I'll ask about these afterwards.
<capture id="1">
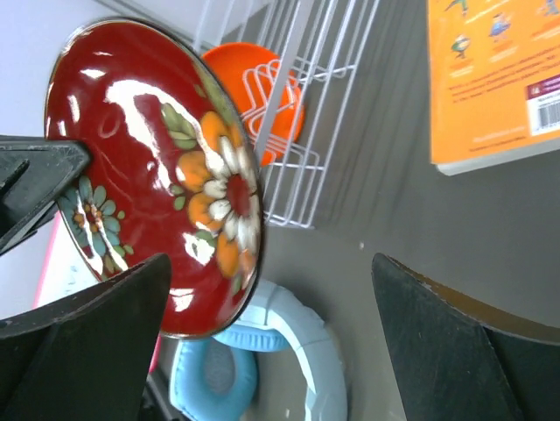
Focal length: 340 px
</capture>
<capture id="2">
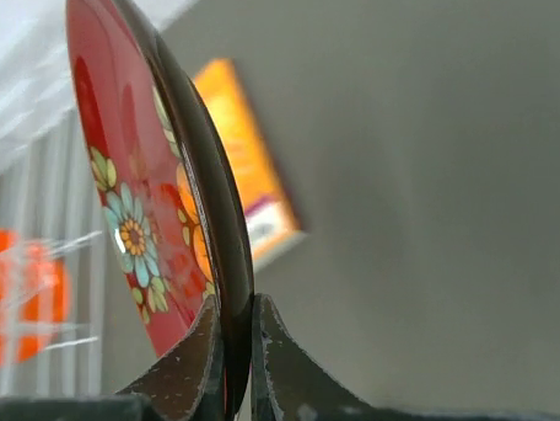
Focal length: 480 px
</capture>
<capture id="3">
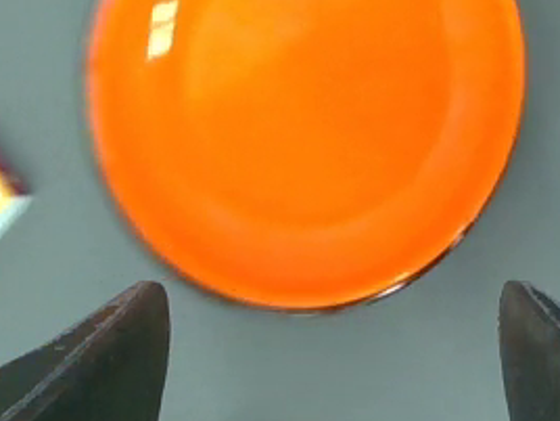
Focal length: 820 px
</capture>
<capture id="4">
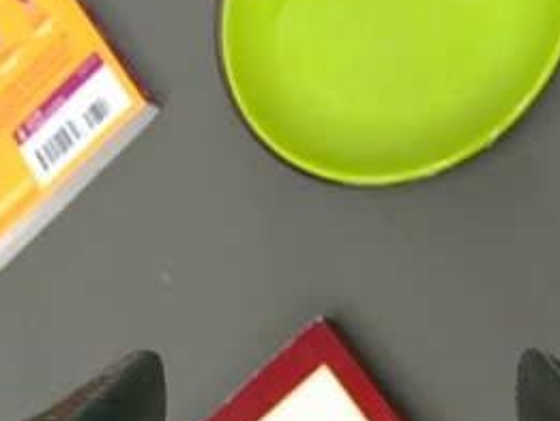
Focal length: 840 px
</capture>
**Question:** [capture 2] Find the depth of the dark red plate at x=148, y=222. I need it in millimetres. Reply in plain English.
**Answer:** About 194 mm from the camera.

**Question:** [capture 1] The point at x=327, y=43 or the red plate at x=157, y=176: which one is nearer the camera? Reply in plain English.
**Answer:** The red plate at x=157, y=176 is in front.

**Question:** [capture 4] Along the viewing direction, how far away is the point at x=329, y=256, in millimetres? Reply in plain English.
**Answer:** Approximately 360 mm.

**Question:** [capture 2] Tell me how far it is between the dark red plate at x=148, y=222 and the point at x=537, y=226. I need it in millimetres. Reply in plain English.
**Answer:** ~198 mm

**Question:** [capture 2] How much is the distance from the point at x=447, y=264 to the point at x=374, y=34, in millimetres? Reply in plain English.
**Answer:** I'd say 174 mm.

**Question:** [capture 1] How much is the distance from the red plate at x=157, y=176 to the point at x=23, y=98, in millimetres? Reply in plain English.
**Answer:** Roughly 718 mm in a straight line.

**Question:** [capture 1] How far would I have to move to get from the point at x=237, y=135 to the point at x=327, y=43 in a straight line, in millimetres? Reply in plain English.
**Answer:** The distance is about 378 mm.

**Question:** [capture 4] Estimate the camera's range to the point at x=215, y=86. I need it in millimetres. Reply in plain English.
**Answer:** Around 401 mm.

